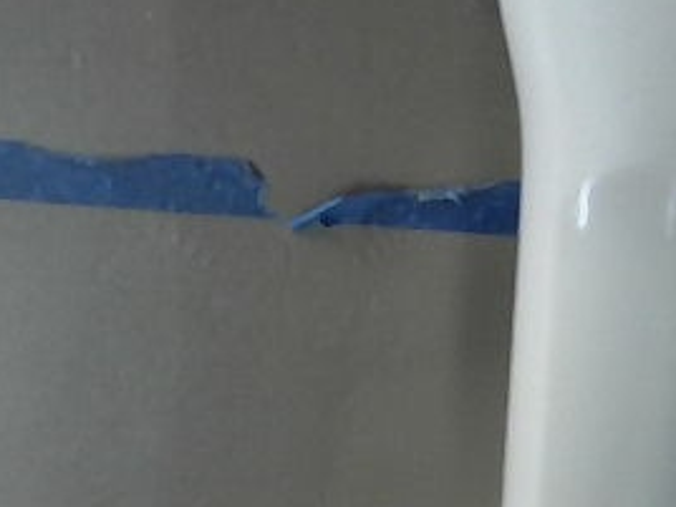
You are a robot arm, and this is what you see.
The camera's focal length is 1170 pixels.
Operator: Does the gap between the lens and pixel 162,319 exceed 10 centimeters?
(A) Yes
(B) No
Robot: (A) Yes
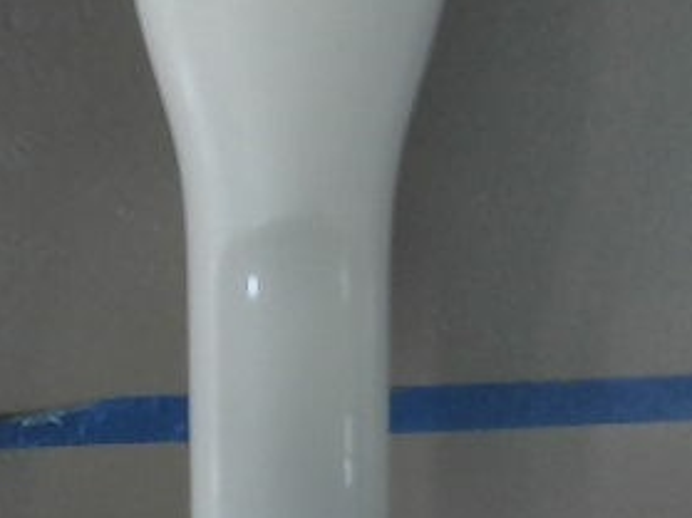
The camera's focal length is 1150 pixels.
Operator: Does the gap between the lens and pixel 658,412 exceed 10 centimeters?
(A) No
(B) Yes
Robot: (B) Yes
